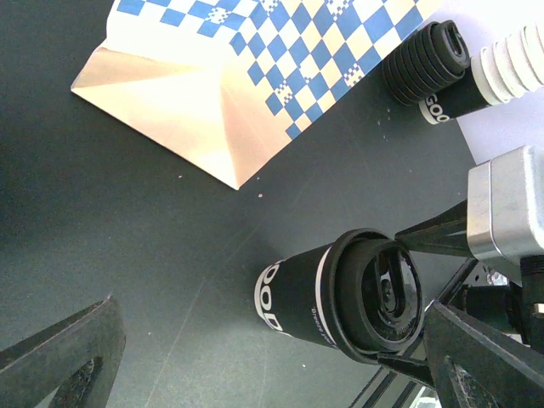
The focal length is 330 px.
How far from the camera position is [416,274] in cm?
23.1

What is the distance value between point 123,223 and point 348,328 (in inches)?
6.78

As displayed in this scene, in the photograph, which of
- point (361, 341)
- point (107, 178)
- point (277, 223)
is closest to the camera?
point (361, 341)

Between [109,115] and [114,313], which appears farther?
[109,115]

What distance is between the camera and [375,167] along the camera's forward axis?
17.43 inches

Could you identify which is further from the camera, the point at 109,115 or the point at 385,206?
the point at 385,206

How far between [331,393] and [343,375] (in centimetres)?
2.2

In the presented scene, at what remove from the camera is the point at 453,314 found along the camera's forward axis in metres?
0.082

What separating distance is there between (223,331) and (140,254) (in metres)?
0.091

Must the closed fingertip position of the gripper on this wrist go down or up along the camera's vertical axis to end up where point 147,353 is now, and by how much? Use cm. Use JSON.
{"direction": "down", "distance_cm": 7.0}

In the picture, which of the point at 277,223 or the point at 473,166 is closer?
the point at 277,223

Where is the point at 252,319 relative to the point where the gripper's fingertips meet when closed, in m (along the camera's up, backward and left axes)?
(-0.064, -0.191, 0.018)

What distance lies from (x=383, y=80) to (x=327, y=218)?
0.894 feet

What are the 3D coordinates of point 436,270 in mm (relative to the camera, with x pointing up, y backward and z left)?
(-91, -468, -231)

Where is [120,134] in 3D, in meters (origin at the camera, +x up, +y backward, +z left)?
(0.056, -0.258, 0.118)

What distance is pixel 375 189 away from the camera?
1.414 ft

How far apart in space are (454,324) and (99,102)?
0.873ft

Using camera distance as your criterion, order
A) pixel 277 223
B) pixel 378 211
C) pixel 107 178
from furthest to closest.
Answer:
pixel 378 211 → pixel 277 223 → pixel 107 178

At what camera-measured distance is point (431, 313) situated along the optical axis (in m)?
0.092

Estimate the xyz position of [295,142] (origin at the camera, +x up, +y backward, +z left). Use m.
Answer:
(0.070, -0.366, -0.025)

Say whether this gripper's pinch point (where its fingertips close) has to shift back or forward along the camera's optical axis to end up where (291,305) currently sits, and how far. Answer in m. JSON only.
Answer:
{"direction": "forward", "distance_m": 0.138}

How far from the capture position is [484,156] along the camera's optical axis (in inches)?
26.33

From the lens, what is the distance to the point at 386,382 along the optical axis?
36.1 centimetres

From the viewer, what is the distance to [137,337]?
232mm

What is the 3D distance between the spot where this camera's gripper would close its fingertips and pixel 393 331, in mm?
139

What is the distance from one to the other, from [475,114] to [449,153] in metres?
0.145

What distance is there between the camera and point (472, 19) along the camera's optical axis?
1.990 feet
